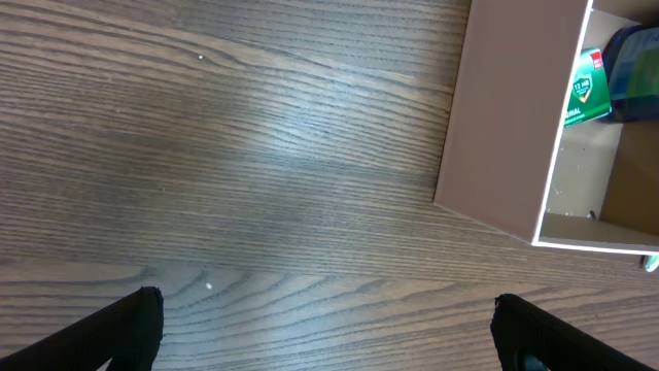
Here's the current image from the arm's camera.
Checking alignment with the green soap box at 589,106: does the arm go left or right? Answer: right
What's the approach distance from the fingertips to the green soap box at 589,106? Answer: approximately 19.5 cm
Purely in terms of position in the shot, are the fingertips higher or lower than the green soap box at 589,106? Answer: lower
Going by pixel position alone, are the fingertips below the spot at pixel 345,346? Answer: no
